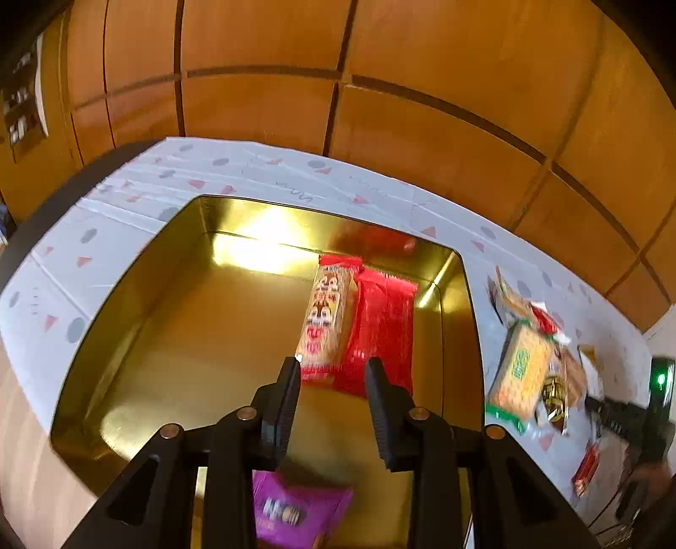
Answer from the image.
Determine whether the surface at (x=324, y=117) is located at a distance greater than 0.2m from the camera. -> yes
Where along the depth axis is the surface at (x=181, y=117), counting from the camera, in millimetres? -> 435mm
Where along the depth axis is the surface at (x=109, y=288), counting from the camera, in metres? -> 0.207m
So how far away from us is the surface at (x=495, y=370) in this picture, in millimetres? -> 214mm
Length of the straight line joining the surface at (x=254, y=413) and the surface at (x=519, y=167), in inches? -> 19.7in
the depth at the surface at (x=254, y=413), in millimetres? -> 73mm
